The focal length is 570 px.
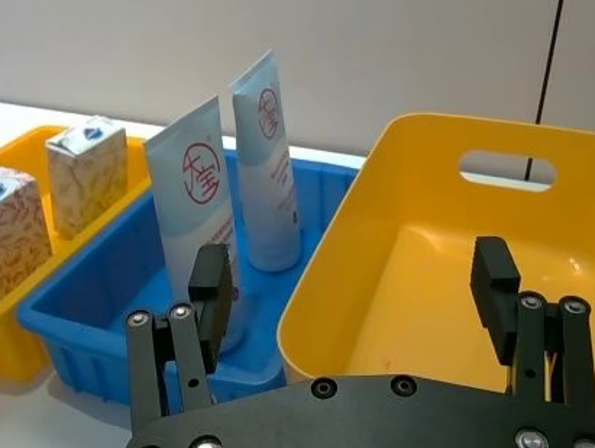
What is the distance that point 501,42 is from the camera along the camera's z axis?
0.552 meters

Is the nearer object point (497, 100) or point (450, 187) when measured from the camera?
point (450, 187)

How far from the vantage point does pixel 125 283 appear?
455 mm

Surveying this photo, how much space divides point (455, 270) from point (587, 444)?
392 mm

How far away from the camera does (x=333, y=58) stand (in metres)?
0.623

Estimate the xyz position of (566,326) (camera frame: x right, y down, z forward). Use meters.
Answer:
(0.071, 0.027, 0.148)

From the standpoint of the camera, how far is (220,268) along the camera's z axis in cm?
17.1

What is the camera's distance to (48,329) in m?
0.354

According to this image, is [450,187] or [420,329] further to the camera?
[450,187]

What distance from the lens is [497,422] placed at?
11.4 centimetres

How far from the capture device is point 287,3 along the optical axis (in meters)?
0.606

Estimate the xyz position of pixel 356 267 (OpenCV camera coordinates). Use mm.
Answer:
(45, 32, 424)

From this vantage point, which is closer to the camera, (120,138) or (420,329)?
(420,329)

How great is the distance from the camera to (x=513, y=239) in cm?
51.4

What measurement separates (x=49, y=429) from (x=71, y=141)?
0.225m

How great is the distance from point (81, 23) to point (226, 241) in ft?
1.540

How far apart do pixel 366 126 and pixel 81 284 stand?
0.374 metres
